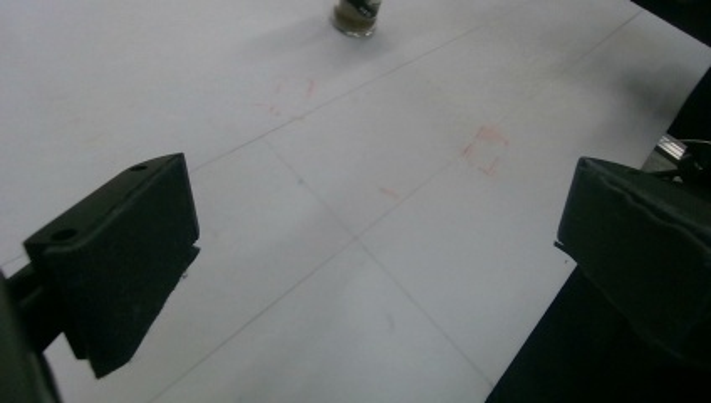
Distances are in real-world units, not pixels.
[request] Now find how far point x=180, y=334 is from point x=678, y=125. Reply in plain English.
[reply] Around 470 mm.
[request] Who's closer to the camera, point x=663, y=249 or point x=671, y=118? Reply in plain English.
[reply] Point x=663, y=249 is closer to the camera.
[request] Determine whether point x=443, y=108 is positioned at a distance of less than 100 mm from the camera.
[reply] no
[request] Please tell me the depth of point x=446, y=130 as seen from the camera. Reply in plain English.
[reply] 280 mm, roughly.
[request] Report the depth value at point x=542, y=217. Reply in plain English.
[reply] Close to 256 mm.
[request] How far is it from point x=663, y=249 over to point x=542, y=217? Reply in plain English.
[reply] Just about 210 mm.
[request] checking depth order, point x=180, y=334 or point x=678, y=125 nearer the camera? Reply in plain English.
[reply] Point x=180, y=334.
